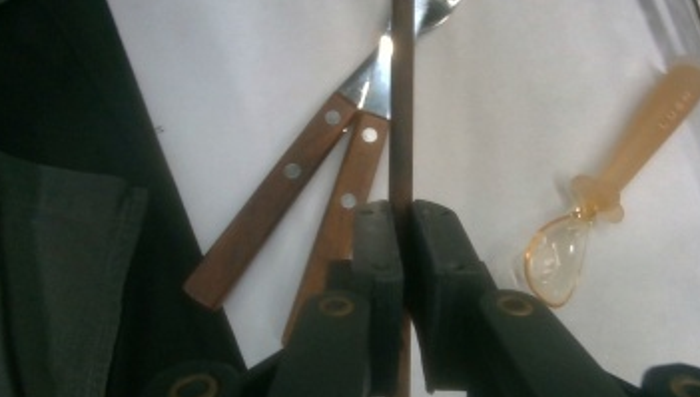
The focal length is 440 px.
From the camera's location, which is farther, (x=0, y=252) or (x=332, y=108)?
(x=0, y=252)

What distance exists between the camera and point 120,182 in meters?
0.240

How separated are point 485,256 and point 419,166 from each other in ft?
0.156

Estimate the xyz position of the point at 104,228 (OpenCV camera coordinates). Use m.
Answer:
(-0.129, 0.016, 0.231)

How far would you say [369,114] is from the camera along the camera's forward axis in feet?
0.569

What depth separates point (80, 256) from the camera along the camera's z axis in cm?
22.6

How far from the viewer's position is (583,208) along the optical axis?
0.599 feet

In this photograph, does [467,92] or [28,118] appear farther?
[28,118]

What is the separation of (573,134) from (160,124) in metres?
0.177

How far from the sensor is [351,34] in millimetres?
186

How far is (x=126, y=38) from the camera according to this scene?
17.8cm

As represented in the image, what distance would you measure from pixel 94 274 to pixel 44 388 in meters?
0.059

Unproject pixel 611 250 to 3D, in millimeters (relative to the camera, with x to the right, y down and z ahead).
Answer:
(116, 23, 189)

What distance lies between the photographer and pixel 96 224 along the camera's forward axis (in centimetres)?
23.1

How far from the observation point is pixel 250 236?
164 millimetres

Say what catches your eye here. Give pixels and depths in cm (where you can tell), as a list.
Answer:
- thin dark brown chopstick (399, 86)
- translucent orange spoon (627, 156): 18.1 cm

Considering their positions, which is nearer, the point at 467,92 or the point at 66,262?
the point at 467,92

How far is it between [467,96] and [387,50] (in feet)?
0.131
